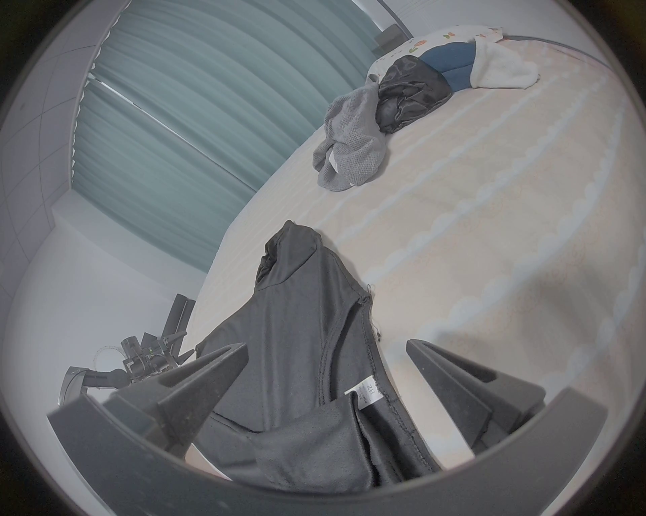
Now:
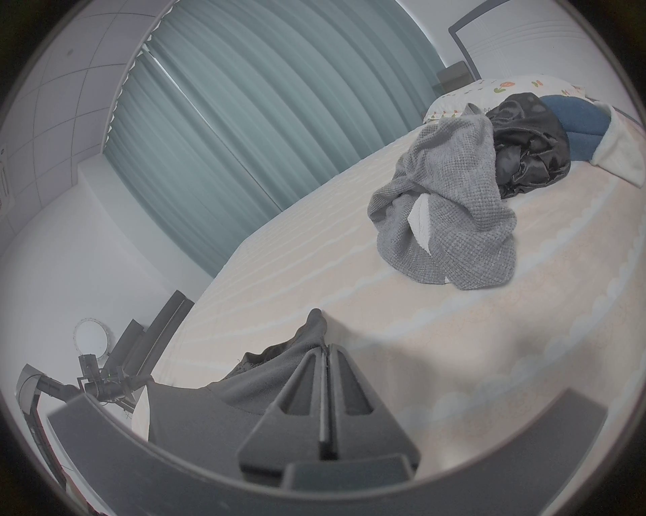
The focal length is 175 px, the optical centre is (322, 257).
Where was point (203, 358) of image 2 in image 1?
[222, 306]
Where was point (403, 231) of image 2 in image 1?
[329, 168]
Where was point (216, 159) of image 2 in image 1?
[186, 160]
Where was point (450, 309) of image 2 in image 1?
[351, 195]
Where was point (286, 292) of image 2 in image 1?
[271, 232]
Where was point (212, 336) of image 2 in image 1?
[225, 290]
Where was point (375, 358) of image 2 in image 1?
[319, 230]
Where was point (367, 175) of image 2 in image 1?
[319, 142]
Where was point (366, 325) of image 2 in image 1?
[315, 220]
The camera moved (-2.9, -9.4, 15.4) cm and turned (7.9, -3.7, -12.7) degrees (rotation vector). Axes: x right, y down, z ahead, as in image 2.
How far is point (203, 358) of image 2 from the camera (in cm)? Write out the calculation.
Same point in image 1: (222, 306)
Lens distortion: too large to triangulate
Estimated depth: about 33.2 cm
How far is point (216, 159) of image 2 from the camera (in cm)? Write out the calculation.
Same point in image 1: (186, 160)
Lens distortion: too large to triangulate
Estimated depth: about 121.9 cm
